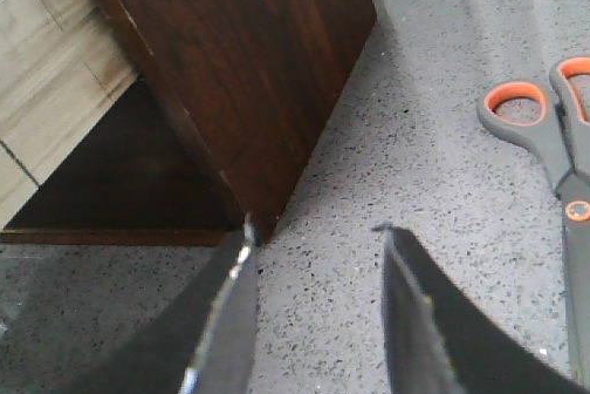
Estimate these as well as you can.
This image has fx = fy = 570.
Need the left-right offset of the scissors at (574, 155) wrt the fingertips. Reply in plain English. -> Just about 12.2 centimeters right.
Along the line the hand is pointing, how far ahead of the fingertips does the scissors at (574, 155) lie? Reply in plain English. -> Looks like 14.9 centimeters.
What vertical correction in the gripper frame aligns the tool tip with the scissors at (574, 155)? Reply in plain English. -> It's 4.3 centimeters down in the gripper's frame.
